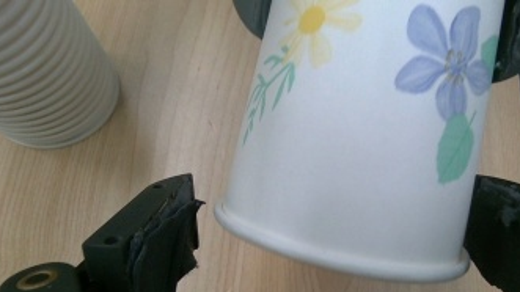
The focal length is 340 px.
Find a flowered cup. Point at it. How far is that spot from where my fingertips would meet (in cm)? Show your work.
Where the fingertips would meet: pixel (326, 211), depth ~ 11.4 cm
Flowered cup: pixel (346, 198), depth ~ 6.4 cm
Forward = object depth - fingertip depth = 6.4 - 11.4 = -5.0 cm
Right of the fingertips ~ 0.0 cm
Down from the fingertips ~ -0.6 cm
Straight-line distance = sqrt(forward**2 + right**2 + down**2) = sqrt((-5.0)**2 + 0.0**2 + (-0.6)**2) = 5.0 cm
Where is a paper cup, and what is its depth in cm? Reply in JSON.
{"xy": [41, 80], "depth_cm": 14.8}
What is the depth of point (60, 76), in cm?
15.4
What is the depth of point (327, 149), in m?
0.065
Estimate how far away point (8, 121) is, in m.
0.163
